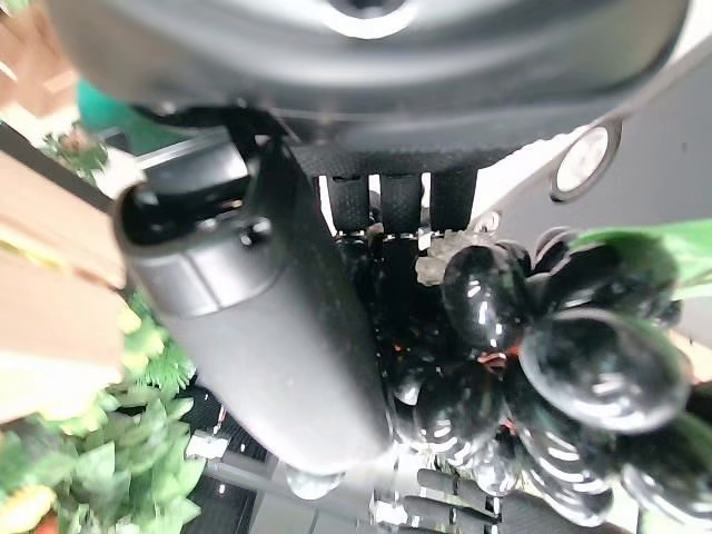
Which of pixel (574,322) and pixel (28,257) is at the greater distance from the camera?
=> Pixel (28,257), I'd say.
Who's closer to the camera, pixel (377,273) or pixel (639,463)?
=> That's pixel (639,463).
camera to pixel (170,21) distance pls
No need to be exact.
=> Estimated at 4 centimetres.
How far is pixel (377,273) to pixel (295,237)? No need to be exact.
=> About 6 centimetres apart.
Please determine how far apart pixel (574,322) and pixel (28,257) are. No need to be exact.
=> I get 28 centimetres.
distance camera pixel (295,237)
No need to be exact.
=> About 6 centimetres.
How far does pixel (237,215) lie from the point of view of this shot? No need to be exact.
=> The camera is 5 centimetres from pixel (237,215).
Could you work out the distance between pixel (639,463) and pixel (170,21)? No need to be exact.
=> Approximately 11 centimetres.
